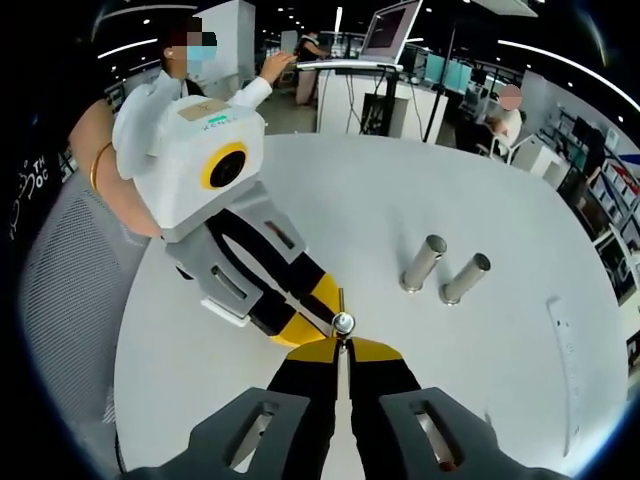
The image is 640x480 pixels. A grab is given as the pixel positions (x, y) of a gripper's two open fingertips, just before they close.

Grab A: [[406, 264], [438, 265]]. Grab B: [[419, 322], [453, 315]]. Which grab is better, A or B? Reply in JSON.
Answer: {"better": "A", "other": "misses"}

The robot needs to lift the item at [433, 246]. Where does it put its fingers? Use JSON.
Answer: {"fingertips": [[404, 251], [441, 278]]}

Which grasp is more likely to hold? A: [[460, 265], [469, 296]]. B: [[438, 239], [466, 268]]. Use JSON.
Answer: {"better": "A", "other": "finger_hits_object"}

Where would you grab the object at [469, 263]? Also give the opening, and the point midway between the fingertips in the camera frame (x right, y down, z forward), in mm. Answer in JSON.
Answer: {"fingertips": [[451, 264], [479, 295]], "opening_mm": 42, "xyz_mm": [124, 33, 170]}

